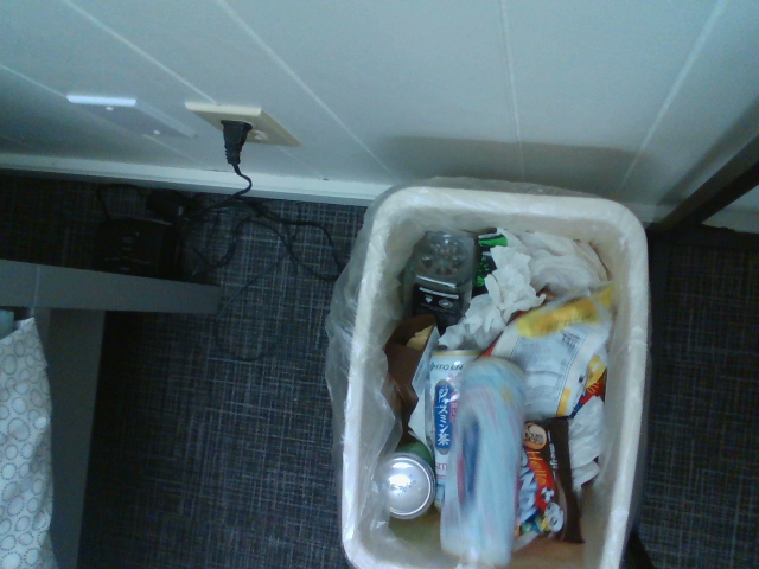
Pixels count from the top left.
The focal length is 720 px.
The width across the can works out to 5.0 centimetres.
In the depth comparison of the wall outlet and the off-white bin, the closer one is the off-white bin.
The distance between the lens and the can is 69.3 centimetres.
